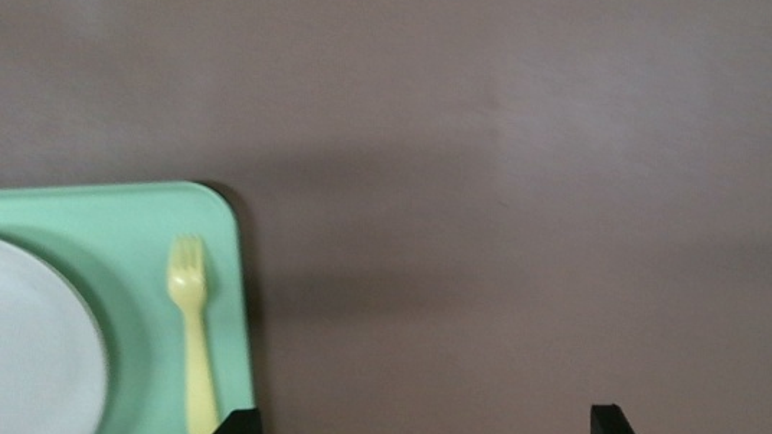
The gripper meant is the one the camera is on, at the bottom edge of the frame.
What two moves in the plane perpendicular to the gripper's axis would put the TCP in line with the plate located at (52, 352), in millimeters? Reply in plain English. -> In the tool frame, pointing the fingers straight at the plate located at (52, 352) calls for a shift of 291 mm left and 72 mm down.
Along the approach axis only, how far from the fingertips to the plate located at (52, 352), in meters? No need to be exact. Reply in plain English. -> The approach-axis offset between the TCP and the plate located at (52, 352) is 0.24 m.
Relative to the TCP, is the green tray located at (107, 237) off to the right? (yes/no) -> No.
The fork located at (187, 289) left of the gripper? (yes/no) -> Yes.
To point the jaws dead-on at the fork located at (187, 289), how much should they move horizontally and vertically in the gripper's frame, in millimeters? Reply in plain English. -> To center the fork located at (187, 289) on the tool axis, the gripper moves 186 mm left and 23 mm down.
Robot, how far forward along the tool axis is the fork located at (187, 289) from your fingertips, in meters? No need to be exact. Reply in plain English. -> Counting only the direction the gripper points, the fork located at (187, 289) is ahead of the jaw tips by 0.24 m.
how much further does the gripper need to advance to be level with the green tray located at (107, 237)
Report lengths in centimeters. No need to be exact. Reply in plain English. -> Looking down the gripper's axis, the fingertips are behind the green tray located at (107, 237) by 24 cm.
